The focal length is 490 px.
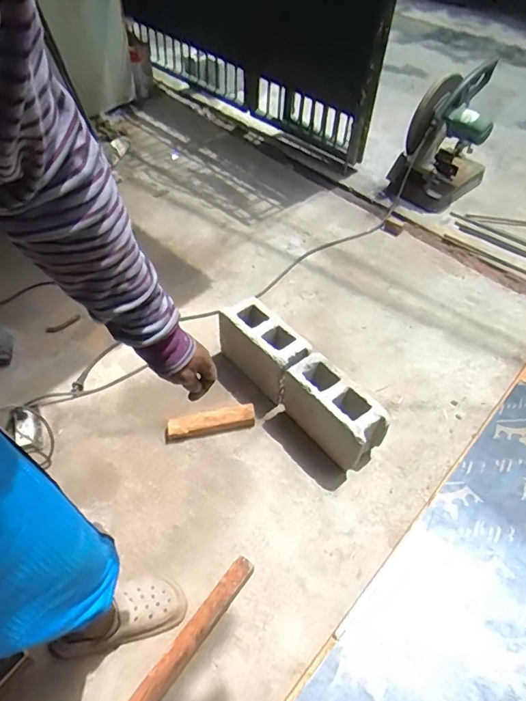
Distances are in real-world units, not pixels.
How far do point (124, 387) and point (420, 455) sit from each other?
0.88 m

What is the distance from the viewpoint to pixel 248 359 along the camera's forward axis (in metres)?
1.45

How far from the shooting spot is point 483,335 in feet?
5.55

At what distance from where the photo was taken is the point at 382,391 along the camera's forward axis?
147.4 cm

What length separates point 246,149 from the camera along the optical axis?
244.8 cm

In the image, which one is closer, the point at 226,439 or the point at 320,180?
the point at 226,439

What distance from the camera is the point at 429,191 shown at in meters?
2.17

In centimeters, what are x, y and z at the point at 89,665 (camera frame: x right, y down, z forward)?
(-35.6, 64.5, 100.2)

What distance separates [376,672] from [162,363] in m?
0.83

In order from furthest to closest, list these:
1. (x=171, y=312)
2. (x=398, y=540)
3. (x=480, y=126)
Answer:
1. (x=480, y=126)
2. (x=398, y=540)
3. (x=171, y=312)

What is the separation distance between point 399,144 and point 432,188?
0.26m

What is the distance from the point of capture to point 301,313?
172.5 cm

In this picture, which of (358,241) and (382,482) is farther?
(358,241)

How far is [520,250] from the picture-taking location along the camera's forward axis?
6.649 ft

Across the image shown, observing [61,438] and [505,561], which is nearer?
[505,561]

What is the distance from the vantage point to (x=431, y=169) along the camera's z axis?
2.12m

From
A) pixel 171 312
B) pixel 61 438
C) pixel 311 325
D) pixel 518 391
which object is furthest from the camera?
pixel 311 325

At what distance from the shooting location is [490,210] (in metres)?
2.36

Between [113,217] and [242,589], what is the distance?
95.2cm

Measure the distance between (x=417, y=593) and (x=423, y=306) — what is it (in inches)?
38.58

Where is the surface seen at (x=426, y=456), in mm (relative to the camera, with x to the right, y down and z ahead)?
(454, 293, 1358)

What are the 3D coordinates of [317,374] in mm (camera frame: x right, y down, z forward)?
(147, 63, 1307)

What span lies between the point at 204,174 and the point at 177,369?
1946mm
